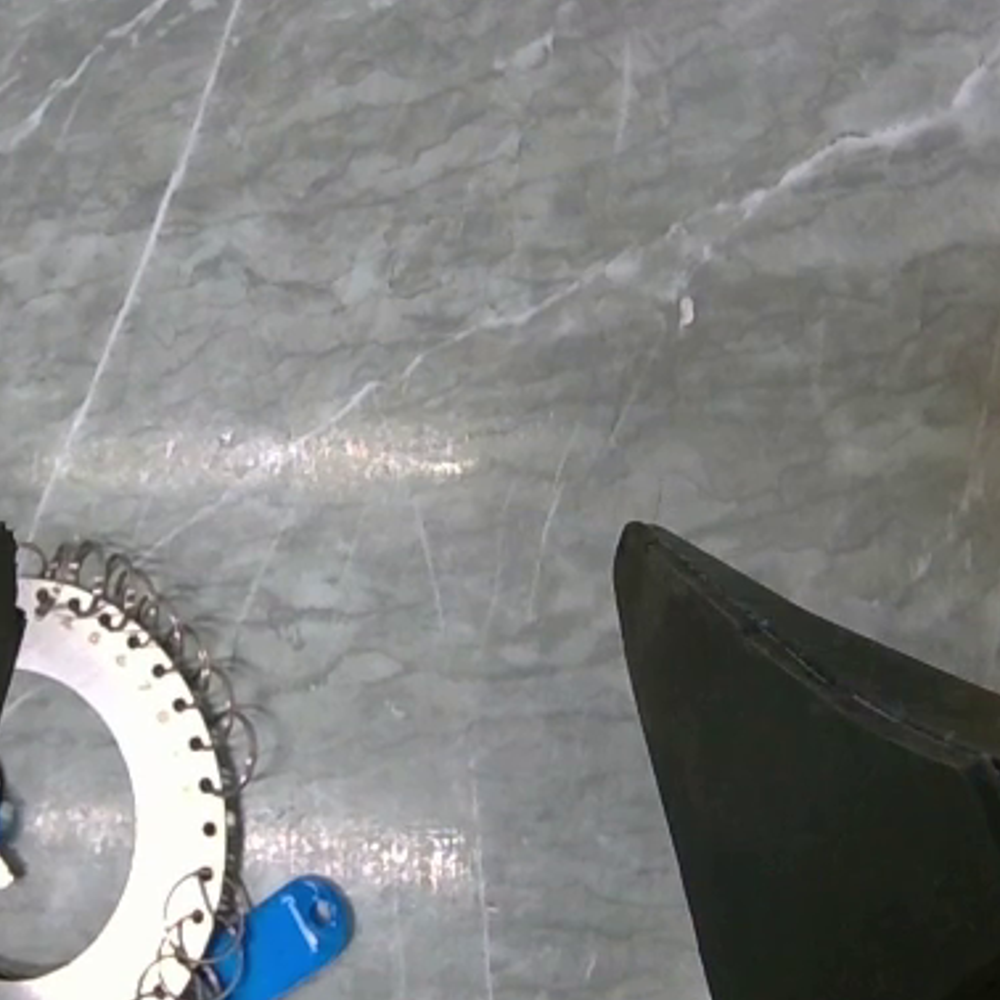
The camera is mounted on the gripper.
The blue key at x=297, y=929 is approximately 21 millimetres in width.
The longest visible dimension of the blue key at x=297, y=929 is 40 millimetres.
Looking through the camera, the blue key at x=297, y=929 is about 270 millimetres away.
